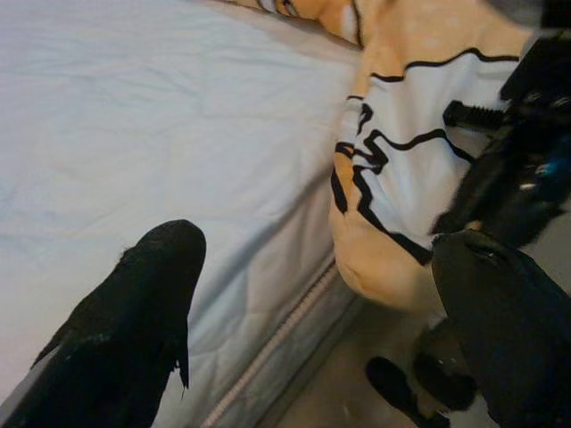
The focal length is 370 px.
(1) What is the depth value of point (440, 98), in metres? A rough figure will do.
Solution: 0.26 metres
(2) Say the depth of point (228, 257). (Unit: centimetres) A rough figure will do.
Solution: 28 centimetres
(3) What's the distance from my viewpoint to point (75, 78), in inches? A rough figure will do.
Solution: 15 inches
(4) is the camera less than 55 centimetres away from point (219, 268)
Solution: Yes
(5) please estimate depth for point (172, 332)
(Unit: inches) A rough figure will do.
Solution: 3 inches
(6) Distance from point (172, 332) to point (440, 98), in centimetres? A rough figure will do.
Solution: 25 centimetres
